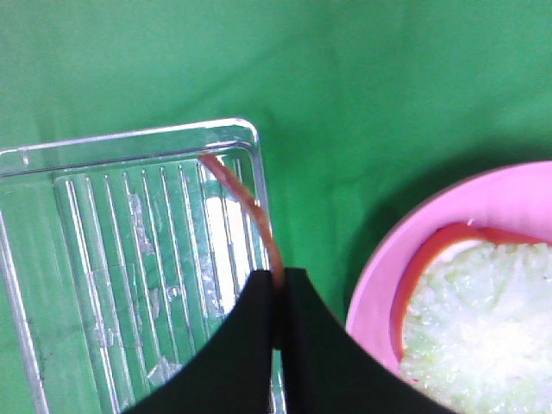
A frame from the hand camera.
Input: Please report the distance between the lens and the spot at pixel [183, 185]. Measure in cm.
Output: roughly 24.9 centimetres
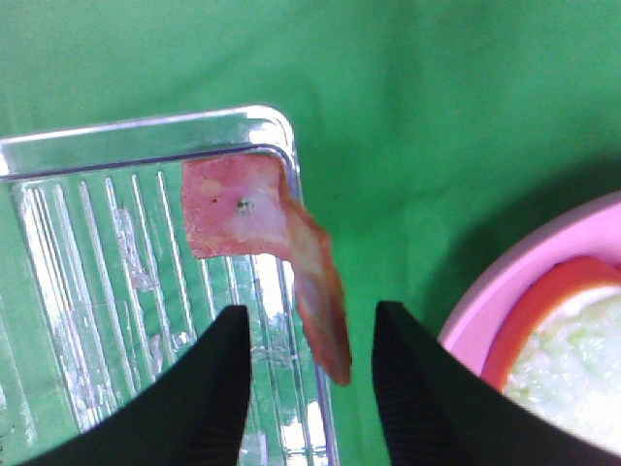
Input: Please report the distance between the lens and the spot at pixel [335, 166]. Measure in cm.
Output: roughly 19.2 centimetres
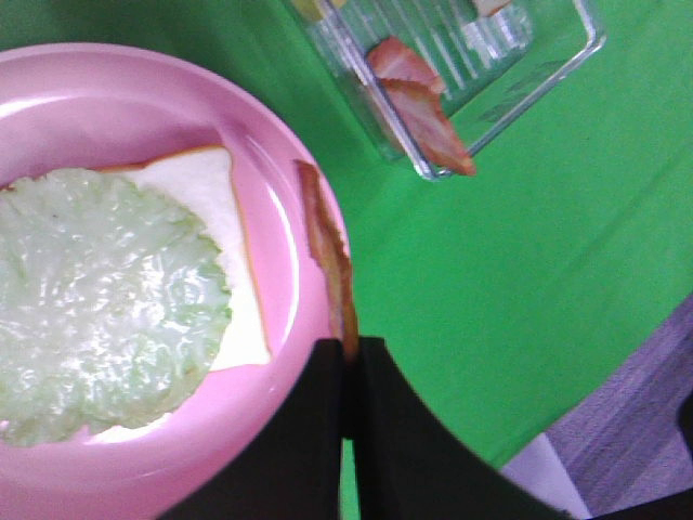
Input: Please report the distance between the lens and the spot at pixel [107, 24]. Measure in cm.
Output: roughly 23.9 centimetres
